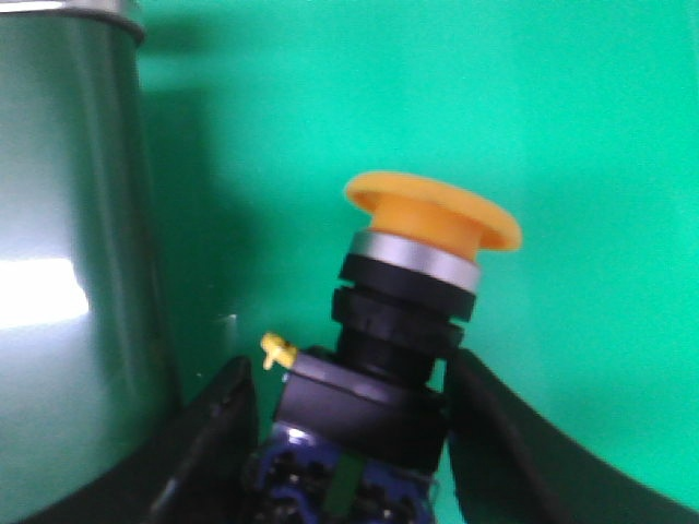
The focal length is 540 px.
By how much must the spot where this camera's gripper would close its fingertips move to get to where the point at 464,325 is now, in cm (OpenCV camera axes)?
(3.5, -0.7, 5.6)

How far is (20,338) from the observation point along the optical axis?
0.305 feet

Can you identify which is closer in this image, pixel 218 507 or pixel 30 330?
pixel 218 507

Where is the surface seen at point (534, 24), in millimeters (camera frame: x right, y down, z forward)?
(64, -77, 185)

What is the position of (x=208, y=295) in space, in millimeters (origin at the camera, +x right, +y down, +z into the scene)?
(-42, 14, 163)

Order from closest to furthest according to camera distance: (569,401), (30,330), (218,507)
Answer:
1. (218,507)
2. (30,330)
3. (569,401)

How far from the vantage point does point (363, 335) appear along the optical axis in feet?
0.327

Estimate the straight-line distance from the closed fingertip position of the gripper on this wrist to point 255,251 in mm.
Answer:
66

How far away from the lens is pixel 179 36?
0.165 meters

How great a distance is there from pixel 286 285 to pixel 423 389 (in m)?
0.075

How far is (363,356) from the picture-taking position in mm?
99

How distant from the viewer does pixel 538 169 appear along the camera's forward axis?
18.2cm

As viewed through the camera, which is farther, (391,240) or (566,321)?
(566,321)

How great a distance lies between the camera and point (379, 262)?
10.1cm

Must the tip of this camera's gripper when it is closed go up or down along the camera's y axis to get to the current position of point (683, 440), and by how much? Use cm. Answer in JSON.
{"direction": "down", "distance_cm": 3.2}

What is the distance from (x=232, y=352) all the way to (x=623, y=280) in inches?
5.19

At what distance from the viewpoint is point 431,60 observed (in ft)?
0.586

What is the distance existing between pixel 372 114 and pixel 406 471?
0.375ft

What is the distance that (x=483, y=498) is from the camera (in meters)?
0.065

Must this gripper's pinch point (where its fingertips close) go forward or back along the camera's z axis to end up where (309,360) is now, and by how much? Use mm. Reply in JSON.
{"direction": "back", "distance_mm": 20}

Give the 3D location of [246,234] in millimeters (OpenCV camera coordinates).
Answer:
(-31, -5, 165)

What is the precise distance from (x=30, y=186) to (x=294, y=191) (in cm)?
8.3

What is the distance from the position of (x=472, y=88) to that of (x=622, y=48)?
0.058m

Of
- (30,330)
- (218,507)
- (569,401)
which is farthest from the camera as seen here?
(569,401)

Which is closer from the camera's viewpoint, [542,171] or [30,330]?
[30,330]

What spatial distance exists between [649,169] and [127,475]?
0.188 meters

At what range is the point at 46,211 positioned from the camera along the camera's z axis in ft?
0.312
